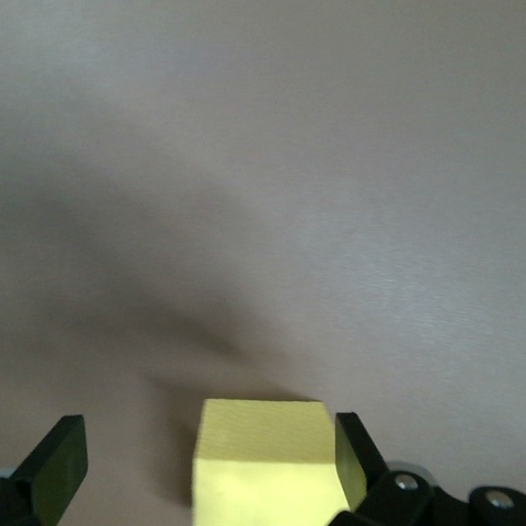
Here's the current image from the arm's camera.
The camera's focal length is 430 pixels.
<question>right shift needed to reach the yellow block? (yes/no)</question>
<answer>Yes.</answer>
